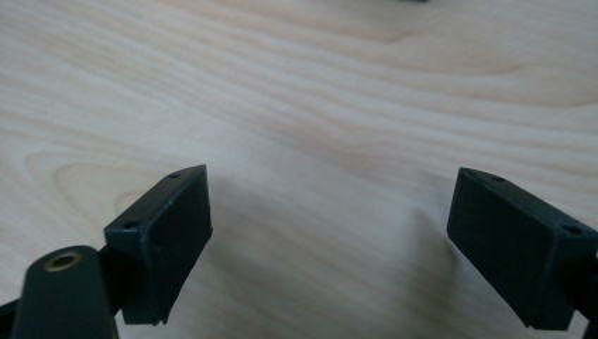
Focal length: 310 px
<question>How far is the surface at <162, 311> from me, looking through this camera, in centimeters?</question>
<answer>6.7cm</answer>
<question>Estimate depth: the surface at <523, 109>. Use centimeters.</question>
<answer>12.7cm</answer>
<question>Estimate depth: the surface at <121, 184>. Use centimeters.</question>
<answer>11.5cm</answer>
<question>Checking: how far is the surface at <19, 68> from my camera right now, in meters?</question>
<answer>0.143m</answer>
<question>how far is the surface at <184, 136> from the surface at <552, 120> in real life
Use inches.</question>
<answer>5.9in</answer>
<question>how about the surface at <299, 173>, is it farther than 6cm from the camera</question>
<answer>yes</answer>
